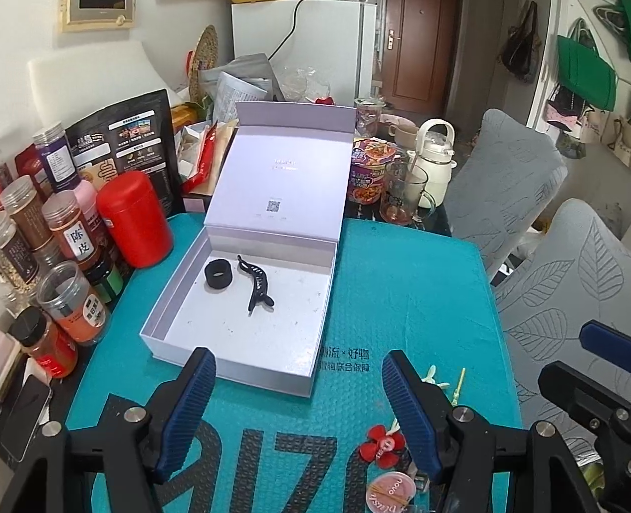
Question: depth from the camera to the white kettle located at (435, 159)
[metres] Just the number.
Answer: 0.567

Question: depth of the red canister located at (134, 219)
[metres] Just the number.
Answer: 0.421

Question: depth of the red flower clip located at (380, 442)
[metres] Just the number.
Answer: 0.283

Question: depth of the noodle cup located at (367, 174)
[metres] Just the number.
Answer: 0.588

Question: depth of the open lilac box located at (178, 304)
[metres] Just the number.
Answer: 0.417

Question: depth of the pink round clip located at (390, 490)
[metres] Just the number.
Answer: 0.248

